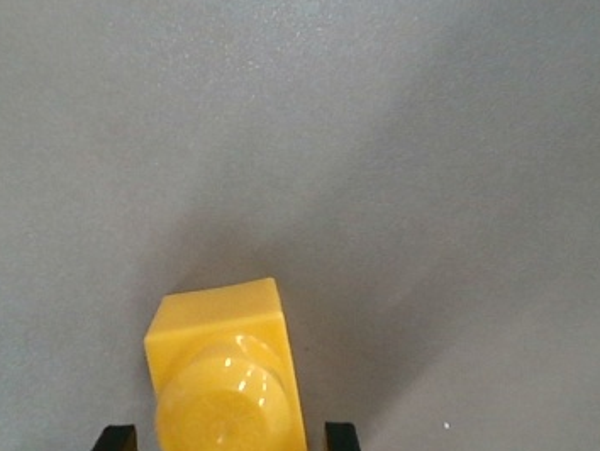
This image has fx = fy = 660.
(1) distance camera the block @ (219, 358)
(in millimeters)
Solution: 139mm
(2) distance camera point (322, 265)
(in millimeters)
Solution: 181mm
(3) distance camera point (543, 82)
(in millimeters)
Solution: 181mm
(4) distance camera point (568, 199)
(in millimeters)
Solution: 186mm
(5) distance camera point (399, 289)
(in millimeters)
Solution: 184mm
